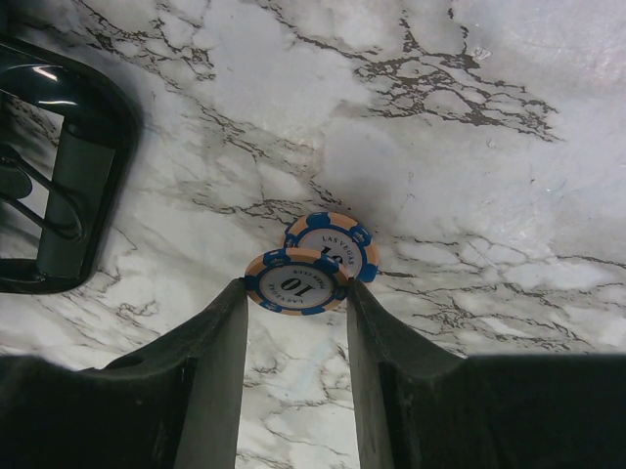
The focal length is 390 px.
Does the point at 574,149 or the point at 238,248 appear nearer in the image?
the point at 574,149

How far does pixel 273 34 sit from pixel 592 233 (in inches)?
5.27

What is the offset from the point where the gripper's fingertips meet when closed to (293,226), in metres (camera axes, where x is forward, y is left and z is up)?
(0.008, 0.003, 0.024)

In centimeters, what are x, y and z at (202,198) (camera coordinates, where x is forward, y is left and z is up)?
(17.4, 5.1, 1.7)

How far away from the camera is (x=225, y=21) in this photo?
0.442 ft

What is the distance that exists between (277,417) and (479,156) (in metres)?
0.20

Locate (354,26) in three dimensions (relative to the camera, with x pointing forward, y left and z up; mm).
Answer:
(125, -13, 69)

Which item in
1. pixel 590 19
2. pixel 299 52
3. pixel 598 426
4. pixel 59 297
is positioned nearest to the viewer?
pixel 598 426

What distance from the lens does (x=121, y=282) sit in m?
0.22

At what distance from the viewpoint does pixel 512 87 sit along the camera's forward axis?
12.2 centimetres

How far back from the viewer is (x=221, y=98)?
149 mm

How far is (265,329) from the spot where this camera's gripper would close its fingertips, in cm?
6.8

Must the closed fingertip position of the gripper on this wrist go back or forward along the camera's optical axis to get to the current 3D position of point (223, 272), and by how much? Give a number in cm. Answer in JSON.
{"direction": "forward", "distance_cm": 4.4}

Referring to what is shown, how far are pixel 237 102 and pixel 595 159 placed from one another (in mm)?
128

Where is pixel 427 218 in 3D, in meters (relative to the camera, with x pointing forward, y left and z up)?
(0.151, -0.044, 0.007)

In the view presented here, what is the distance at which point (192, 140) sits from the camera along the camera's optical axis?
0.529ft

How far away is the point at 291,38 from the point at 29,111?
131 millimetres

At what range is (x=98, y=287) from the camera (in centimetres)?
22.6

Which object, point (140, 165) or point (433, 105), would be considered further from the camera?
point (140, 165)

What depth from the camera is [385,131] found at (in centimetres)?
13.9

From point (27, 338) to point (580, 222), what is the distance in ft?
1.13

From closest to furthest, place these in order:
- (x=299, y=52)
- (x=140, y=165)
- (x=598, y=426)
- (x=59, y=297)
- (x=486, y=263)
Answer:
(x=598, y=426)
(x=299, y=52)
(x=486, y=263)
(x=140, y=165)
(x=59, y=297)

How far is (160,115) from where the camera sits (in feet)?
0.52

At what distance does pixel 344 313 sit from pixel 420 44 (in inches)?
4.69

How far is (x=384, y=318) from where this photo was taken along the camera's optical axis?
0.329ft

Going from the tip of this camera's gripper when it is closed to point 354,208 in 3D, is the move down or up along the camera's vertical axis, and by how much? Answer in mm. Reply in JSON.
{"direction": "up", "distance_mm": 31}

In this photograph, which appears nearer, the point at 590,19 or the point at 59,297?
the point at 590,19
